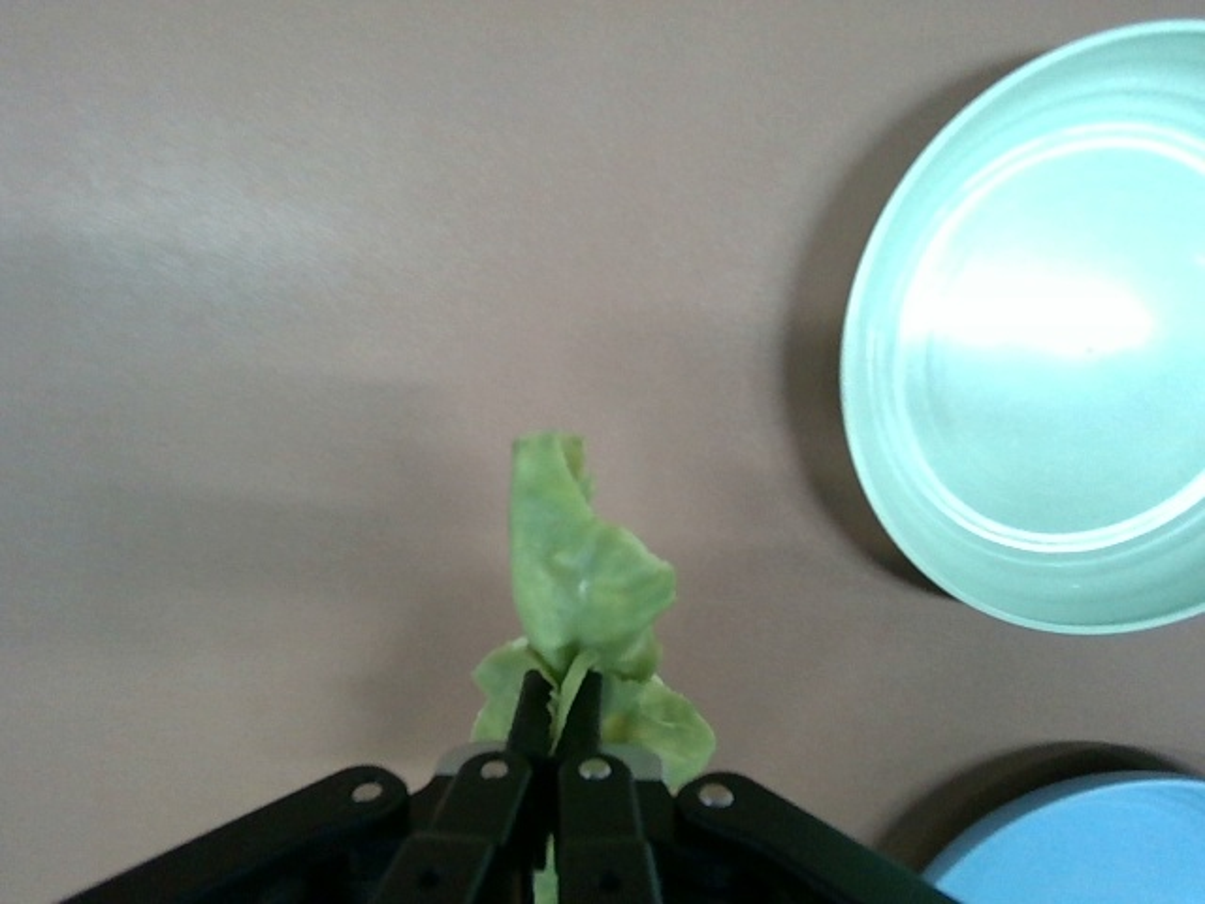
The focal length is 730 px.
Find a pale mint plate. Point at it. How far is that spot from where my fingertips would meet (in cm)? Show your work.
Where the fingertips would meet: pixel (562, 736), depth: about 16.4 cm
Pale mint plate: pixel (1023, 347), depth: about 25.5 cm
Ahead = object depth - fingertip depth = 25.5 - 16.4 = 9.1 cm
Right of the fingertips: about 15.6 cm
Down from the fingertips: about -10.2 cm
Straight-line distance = sqrt(ahead^2 + right^2 + down^2) = sqrt(9.1^2 + 15.6^2 + (-10.2)^2) = 20.7 cm
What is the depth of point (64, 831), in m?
0.286
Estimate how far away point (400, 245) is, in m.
0.247
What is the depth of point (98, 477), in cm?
25.8
